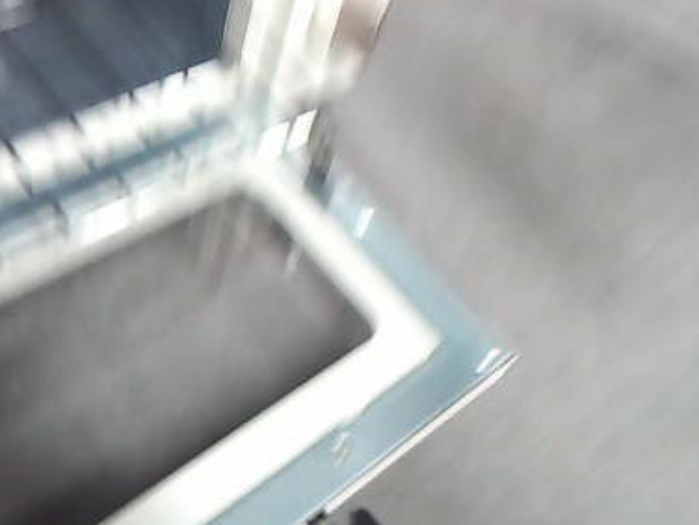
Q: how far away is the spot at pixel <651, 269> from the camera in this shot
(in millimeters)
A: approximately 451 millimeters
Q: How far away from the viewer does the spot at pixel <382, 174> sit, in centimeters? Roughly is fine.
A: approximately 43 centimeters
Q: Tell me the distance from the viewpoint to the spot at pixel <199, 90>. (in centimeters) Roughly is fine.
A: approximately 35 centimeters
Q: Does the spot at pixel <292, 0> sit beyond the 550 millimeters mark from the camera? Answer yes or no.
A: no
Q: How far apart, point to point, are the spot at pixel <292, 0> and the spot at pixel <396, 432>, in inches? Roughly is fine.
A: approximately 7 inches
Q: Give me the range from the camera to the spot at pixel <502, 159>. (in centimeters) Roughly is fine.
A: approximately 46 centimeters
